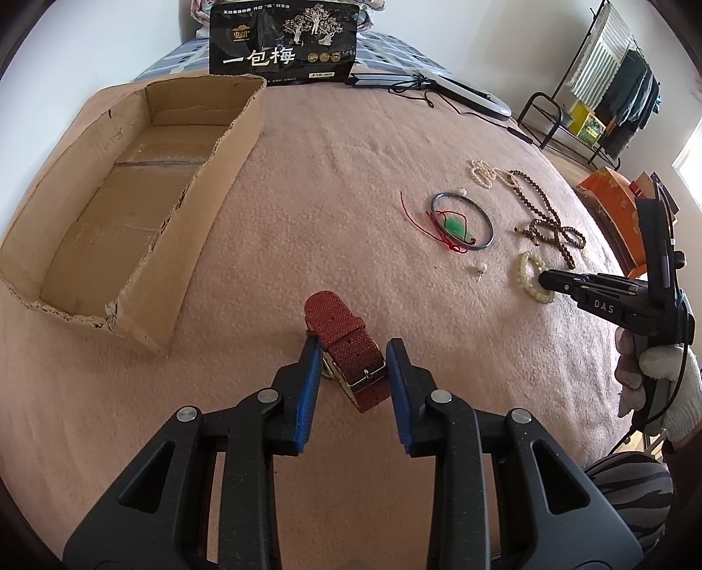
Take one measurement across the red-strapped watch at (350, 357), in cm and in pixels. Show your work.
Real size ≈ 6.0 cm
Endpoints: (314, 294), (377, 404)
Apparent size = √((377 - 314)² + (404 - 294)²) = 127 px
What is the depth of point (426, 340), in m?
0.172
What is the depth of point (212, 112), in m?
0.230
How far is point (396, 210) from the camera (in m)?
0.228
